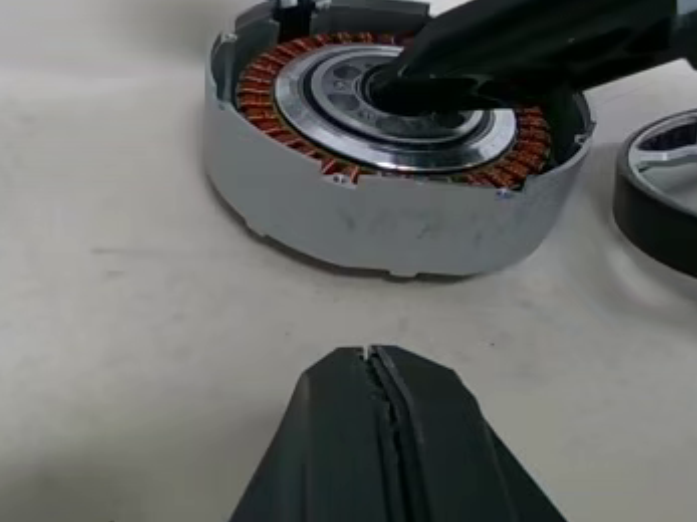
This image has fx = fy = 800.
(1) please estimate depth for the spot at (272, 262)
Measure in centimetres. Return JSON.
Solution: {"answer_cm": 18.5}
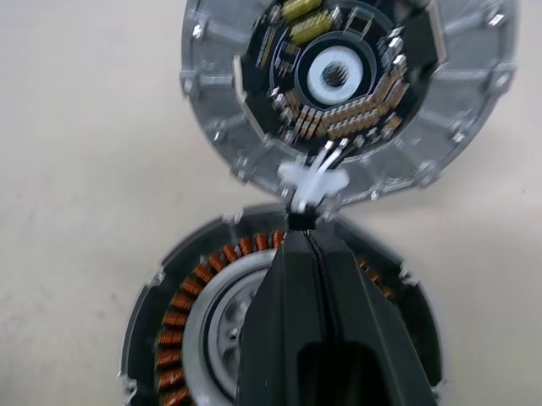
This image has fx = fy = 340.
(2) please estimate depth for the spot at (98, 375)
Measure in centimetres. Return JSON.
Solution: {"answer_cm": 12.7}
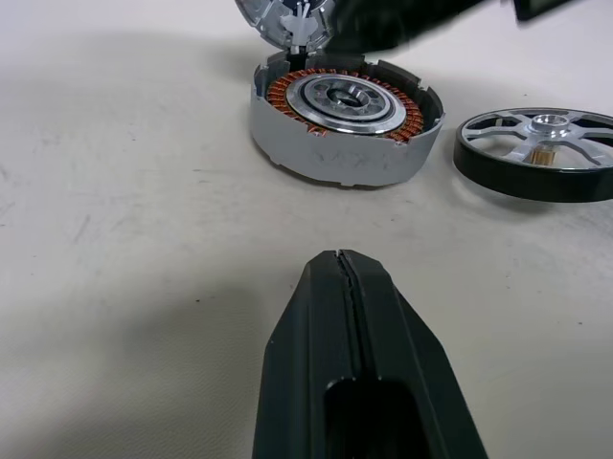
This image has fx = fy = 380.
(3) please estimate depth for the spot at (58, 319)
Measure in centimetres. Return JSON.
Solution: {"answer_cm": 11.5}
